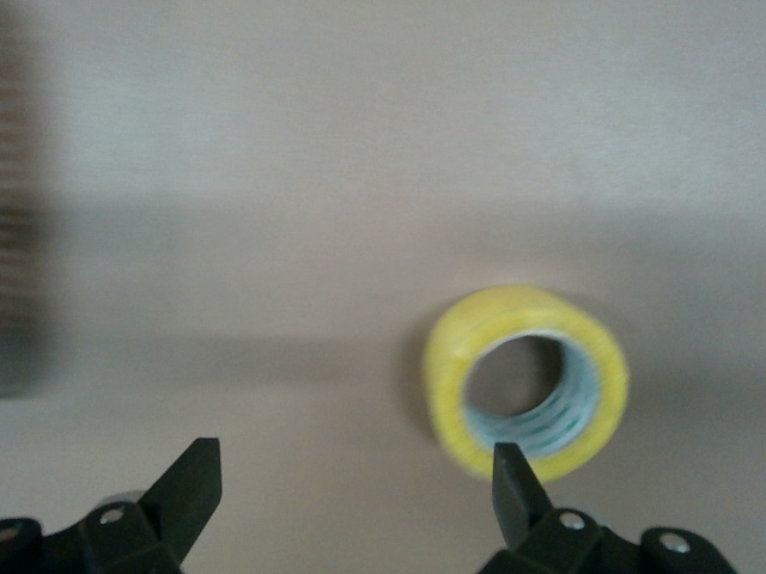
The gripper's remaining advance to be level with the tape is 10.4 centimetres.
In the photo, the tape is found to the right of the gripper.
